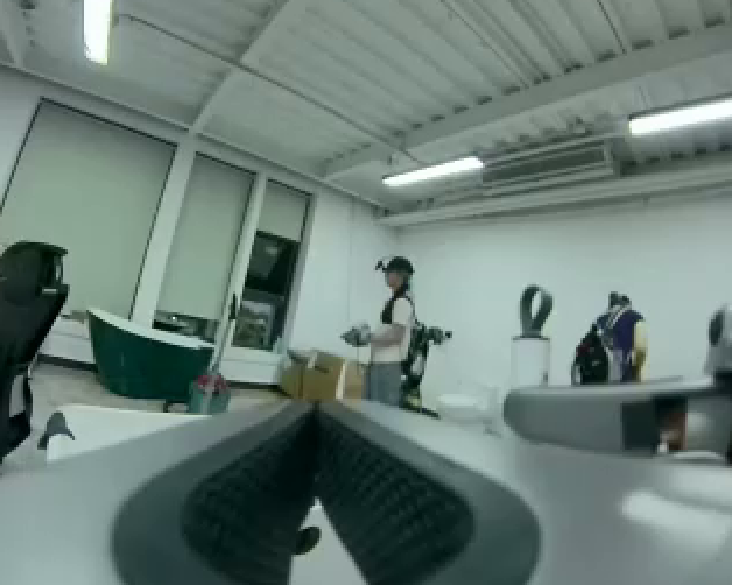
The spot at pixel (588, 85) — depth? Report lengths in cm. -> Estimated at 187.4 cm.
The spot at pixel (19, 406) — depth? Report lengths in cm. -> Estimated at 91.3 cm.
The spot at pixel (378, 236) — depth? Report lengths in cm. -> Estimated at 503.6 cm.
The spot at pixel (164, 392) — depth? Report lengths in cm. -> Estimated at 274.1 cm.
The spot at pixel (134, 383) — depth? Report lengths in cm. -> Estimated at 253.8 cm.
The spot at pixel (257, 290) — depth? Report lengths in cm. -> Estimated at 407.4 cm.
